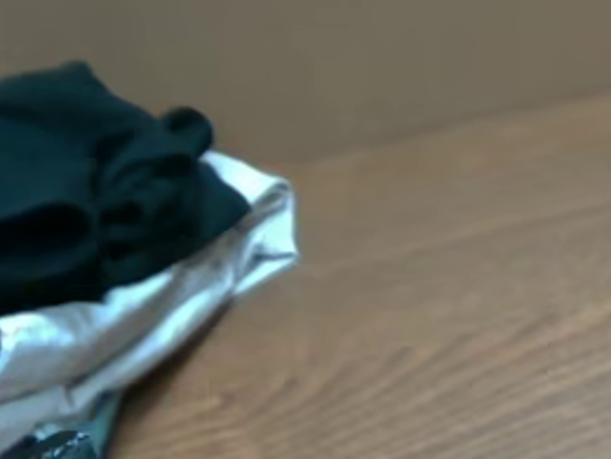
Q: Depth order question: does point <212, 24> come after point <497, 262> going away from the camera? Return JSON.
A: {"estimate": true}
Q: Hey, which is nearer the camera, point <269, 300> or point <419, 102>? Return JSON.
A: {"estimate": "point <269, 300>"}
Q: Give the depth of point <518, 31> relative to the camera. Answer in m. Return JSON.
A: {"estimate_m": 0.573}
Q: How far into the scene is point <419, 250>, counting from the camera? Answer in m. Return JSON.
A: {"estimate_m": 0.491}
